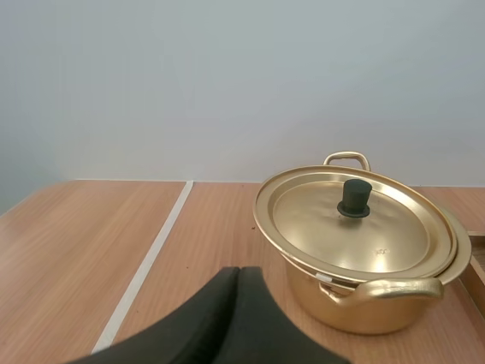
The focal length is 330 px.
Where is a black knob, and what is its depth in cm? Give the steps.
Location: (356, 192)
Opposite edges: (352, 216), (356, 179)
Size in pixels = sqrt((356 - 352)^2 + (216 - 179)^2) = 37 px
Physical size: about 3.2 cm
Distance = focal length * physical size / size in pixels = 330 * 3.2 / 37 = 28.5 cm
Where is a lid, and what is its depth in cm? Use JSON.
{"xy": [348, 223], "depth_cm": 27.5}
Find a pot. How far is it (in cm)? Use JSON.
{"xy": [371, 253], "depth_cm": 24.7}
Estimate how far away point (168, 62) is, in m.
0.415
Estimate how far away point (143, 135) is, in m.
0.467
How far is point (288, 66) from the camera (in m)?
0.413
